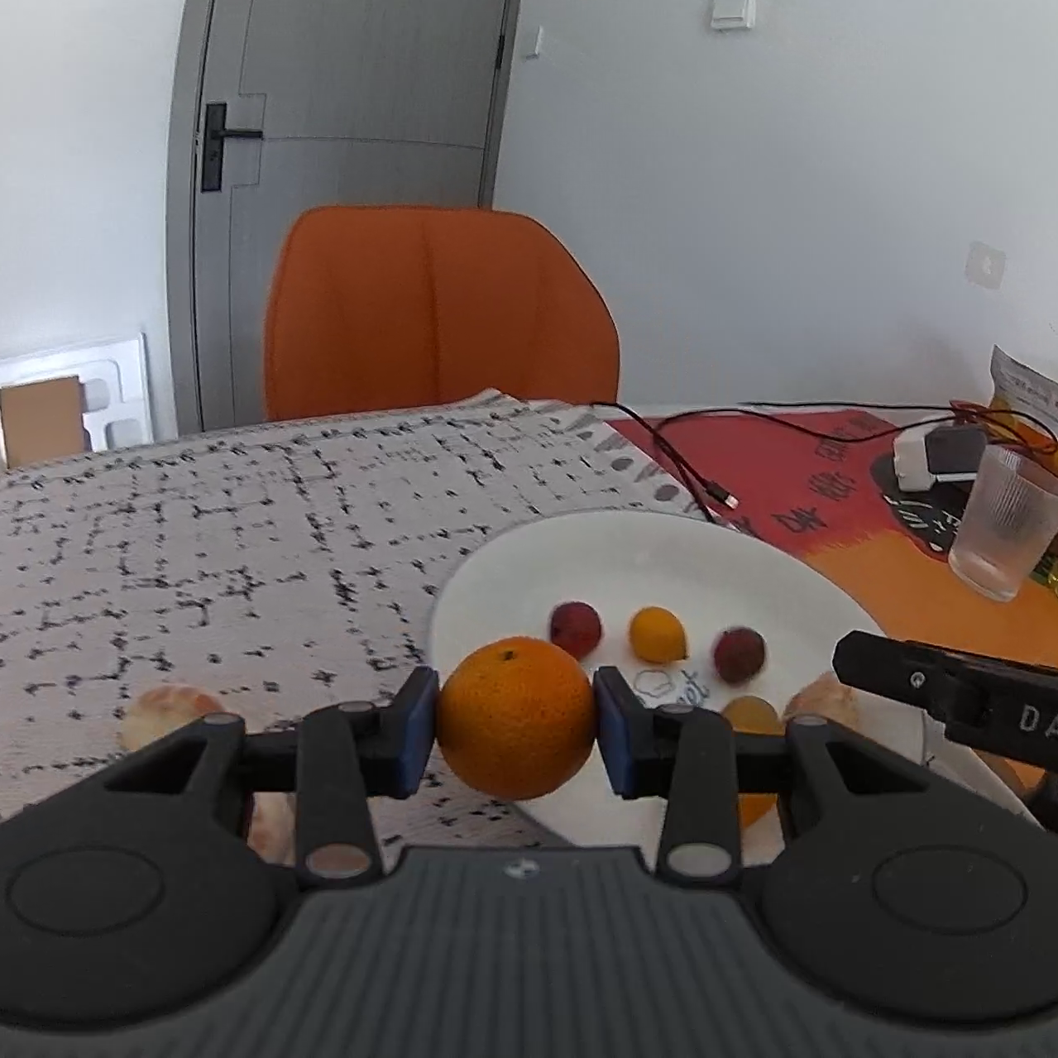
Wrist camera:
(1) For the large orange located at (519, 705) to reach the location of the white plate located at (619, 562), what distances along the camera's left/right, up/down and forward/back are needed? A rough figure will do.
Solution: right: 48 millimetres, up: 22 millimetres, forward: 176 millimetres
(2) In terms of width, is the small orange fruit located at (657, 634) larger than 53 millimetres?
Solution: no
(3) Work out the camera-relative left/right, up/down and forward/back move that takes the small orange fruit located at (657, 634) to the spot where the white plate located at (619, 562) is. A rough figure will do.
Solution: left: 10 millimetres, up: 29 millimetres, forward: 39 millimetres
